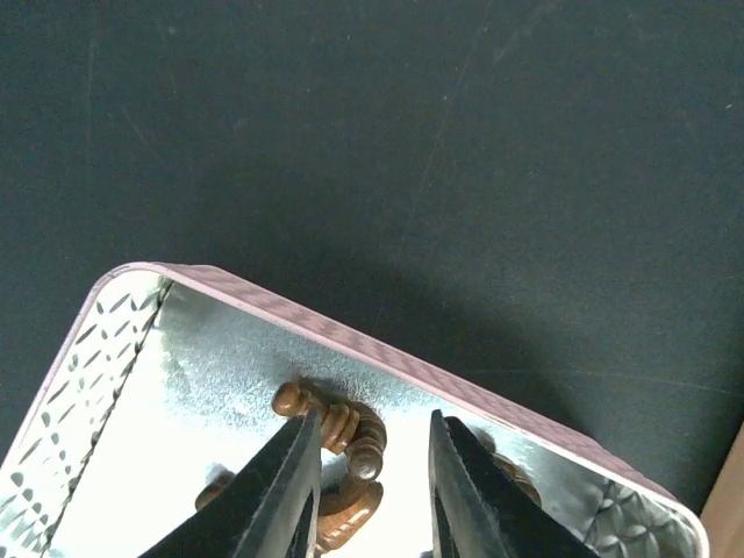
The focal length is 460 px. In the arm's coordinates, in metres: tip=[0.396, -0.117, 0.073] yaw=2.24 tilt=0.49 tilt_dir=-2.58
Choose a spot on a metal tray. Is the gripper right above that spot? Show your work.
Metal tray: pixel (200, 343)
Going straight down, the gripper lands at: (368, 384)
Offset right in the picture ≈ -0.058 m
Offset up in the picture ≈ 0.014 m
Picture right, in the arm's axes = (cos(yaw), sin(yaw)) = (cos(2.24), sin(2.24)) = (-0.620, 0.784)
Picture up, in the arm's axes = (-sin(yaw), cos(yaw)) = (-0.784, -0.620)
Move = offset right · picture right + offset up · picture up = -0.058 · (-0.620, 0.784) + 0.014 · (-0.784, -0.620) = (0.025, -0.054) m
New position = tip + move = (0.396, -0.117) + (0.025, -0.054) = (0.421, -0.171) m
Distance to move = √(0.025² + (-0.054)²) = 0.060 m
Lined up (within 0.02 m)? 0.060 ≥ 0.02, so no
